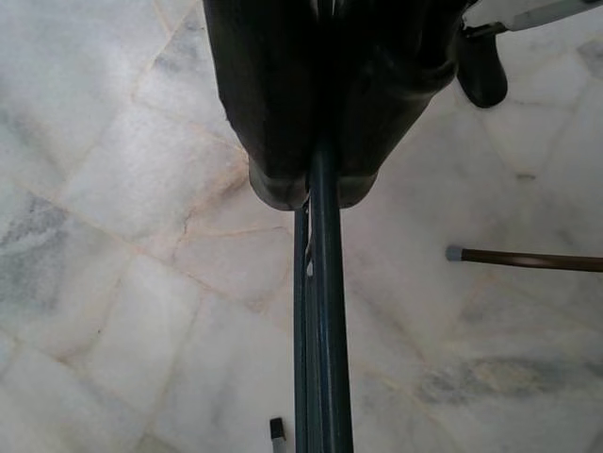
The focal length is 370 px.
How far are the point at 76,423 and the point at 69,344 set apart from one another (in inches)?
5.61

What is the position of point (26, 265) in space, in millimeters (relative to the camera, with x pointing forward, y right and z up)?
(658, -485, -59)

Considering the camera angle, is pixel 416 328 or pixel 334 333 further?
pixel 416 328

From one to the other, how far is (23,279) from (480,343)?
80.6 cm

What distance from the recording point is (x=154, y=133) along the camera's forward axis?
0.637 m

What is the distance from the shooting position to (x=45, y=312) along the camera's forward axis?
0.661 metres

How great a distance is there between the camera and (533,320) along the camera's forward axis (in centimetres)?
63.3

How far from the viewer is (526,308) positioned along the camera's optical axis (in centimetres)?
63.2

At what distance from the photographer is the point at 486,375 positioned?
2.093 ft

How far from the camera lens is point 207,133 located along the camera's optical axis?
0.635 meters

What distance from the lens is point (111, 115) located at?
25.10 inches

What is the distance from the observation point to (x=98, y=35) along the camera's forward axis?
63.2cm

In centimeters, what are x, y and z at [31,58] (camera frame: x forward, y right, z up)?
(63.7, -46.1, 29.7)

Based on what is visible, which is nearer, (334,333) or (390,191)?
(334,333)

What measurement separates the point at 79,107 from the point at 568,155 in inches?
32.74

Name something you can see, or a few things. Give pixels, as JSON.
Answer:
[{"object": "thin dark green hanger", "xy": [322, 330]}]

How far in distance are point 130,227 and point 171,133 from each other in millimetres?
177
